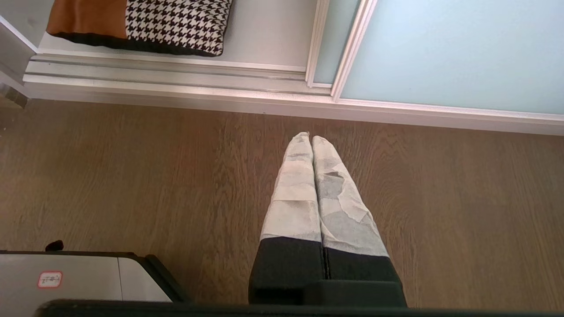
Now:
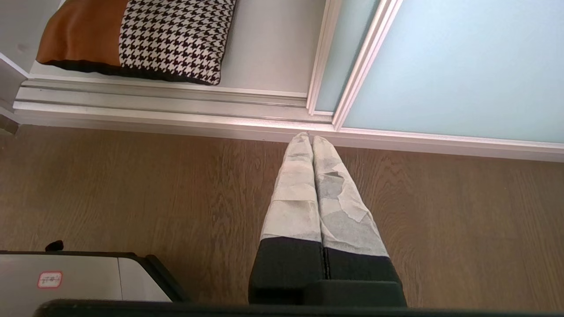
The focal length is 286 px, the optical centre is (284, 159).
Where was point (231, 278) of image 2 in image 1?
[234, 241]
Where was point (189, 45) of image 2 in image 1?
[193, 17]
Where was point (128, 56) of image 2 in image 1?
[135, 28]
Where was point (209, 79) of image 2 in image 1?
[213, 50]
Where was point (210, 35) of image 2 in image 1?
[213, 8]
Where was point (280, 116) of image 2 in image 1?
[280, 88]
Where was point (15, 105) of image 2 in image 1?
[24, 78]
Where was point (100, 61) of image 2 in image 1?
[107, 34]
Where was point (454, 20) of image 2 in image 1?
out of view
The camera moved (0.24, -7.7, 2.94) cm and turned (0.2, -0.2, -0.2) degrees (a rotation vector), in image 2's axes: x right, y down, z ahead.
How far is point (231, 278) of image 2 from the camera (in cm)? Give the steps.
In image 1: (234, 241)
Lens distortion: small
Corrected for the turn = (234, 241) rotated by (-0.2, 0.2, 0.2) degrees = (235, 242)
Parallax in y = 242 - 278 = -36 px
Pixels from centre = 242 - 159 = 83 px
Depth = (focal length × move down - pixels from centre × move ahead) / parallax = (286 × (-7.7) - 83 × 2.94) / (-36) = (-2202.2 - 244.02) / (-36) = -2446.22 / (-36) = 68.0 cm
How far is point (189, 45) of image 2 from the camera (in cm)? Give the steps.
In image 1: (193, 17)
Lens distortion: small
Corrected for the turn = (193, 17) rotated by (-0.2, 0.2, 0.2) degrees = (195, 18)
Parallax in y = 18 - 45 = -27 px
Pixels from centre = 18 - 159 = -141 px
Depth = (focal length × move down - pixels from centre × move ahead) / parallax = (286 × (-7.7) - (-141) × 2.94) / (-27) = (-2202.2 - (-414.54)) / (-27) = -1787.66 / (-27) = 66.2 cm
